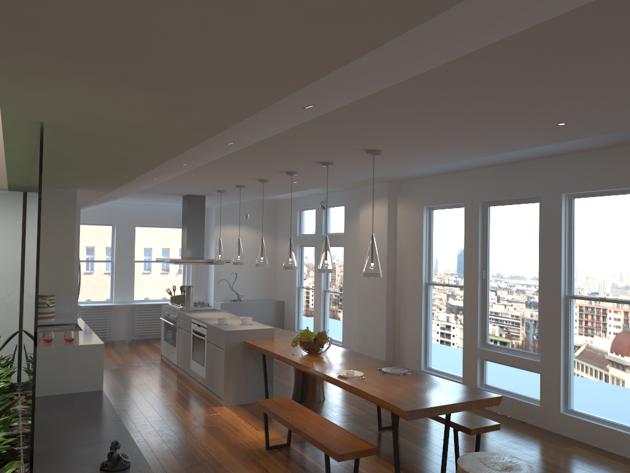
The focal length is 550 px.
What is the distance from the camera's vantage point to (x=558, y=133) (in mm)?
3564

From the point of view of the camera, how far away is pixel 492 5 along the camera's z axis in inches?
50.9

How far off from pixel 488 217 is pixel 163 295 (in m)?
6.73

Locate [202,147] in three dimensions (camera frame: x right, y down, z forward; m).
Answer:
(-0.63, -0.50, 3.07)

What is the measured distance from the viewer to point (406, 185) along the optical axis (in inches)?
294

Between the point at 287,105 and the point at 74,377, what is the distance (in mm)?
4030

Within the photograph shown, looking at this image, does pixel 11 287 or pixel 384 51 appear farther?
pixel 11 287

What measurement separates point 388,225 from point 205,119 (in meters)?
5.59

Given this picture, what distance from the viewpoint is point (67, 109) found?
7.00ft

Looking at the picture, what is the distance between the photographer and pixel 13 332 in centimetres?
541

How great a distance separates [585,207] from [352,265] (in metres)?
3.99

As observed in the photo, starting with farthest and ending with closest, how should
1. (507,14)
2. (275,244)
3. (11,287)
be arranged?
(275,244) > (11,287) > (507,14)

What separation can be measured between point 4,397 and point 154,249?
6919 millimetres

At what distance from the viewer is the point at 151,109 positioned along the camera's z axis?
6.89ft

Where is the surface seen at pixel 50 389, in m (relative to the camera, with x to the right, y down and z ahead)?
(-2.41, 1.39, 4.97)

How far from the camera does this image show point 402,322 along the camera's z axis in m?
7.47

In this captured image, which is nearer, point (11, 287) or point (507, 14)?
point (507, 14)

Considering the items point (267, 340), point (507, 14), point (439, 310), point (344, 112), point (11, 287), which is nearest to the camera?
point (507, 14)

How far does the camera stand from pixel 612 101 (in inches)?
110

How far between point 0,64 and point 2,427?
273cm

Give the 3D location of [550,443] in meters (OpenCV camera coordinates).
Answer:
(2.18, 1.90, 5.03)

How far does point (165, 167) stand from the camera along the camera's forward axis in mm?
3949

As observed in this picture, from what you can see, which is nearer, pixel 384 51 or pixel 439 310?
pixel 384 51
